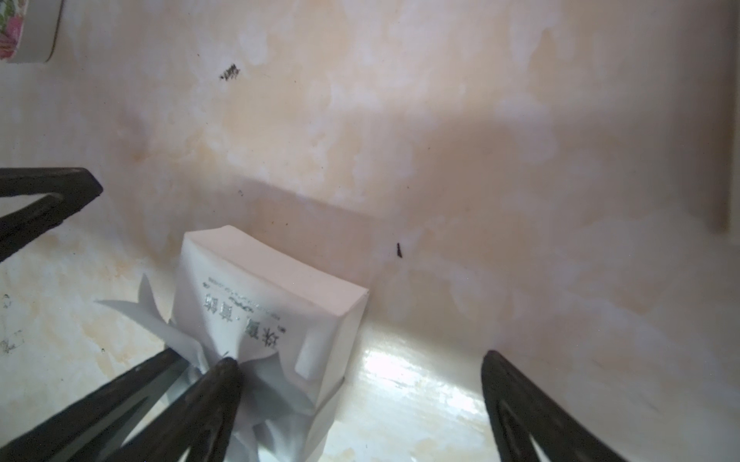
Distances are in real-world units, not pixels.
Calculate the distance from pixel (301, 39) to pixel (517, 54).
9.3 centimetres.
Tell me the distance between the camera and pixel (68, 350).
20.4 centimetres.
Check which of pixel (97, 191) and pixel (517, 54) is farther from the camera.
Pixel (97, 191).
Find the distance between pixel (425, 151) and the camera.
10.6 centimetres.
